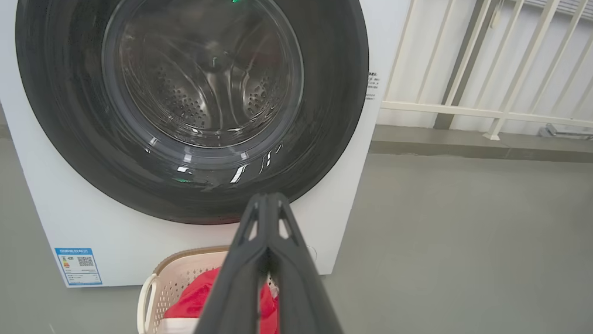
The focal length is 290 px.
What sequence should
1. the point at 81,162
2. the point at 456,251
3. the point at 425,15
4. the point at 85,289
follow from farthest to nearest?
the point at 425,15, the point at 456,251, the point at 85,289, the point at 81,162

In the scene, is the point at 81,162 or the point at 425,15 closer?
the point at 81,162

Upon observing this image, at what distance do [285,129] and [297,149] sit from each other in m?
0.042

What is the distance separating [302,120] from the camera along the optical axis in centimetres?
48.7

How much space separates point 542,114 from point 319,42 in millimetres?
2095

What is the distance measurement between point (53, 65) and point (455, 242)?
1102 millimetres

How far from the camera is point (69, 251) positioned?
0.519m

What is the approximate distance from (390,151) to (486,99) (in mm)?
739

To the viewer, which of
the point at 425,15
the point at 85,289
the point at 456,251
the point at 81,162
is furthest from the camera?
the point at 425,15

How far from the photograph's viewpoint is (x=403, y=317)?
2.179 feet

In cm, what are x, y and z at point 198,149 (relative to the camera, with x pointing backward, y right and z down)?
(-51.5, -18.0, -3.1)

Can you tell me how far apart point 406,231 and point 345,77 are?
698mm

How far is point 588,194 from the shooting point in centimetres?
143.5

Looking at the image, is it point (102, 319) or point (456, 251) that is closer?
point (102, 319)

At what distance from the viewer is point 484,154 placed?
170.0 cm

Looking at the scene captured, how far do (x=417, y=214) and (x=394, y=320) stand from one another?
498mm

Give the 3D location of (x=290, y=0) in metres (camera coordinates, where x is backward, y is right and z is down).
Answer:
(-0.392, -0.009, -0.229)

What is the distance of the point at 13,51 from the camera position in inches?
14.00

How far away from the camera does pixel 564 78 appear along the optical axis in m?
1.766

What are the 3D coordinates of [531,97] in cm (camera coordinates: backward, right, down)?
(-177.8, 142.9, -42.2)

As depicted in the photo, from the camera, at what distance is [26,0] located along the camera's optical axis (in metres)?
0.310

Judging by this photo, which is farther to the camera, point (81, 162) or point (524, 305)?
point (524, 305)

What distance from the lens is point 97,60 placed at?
39.1cm
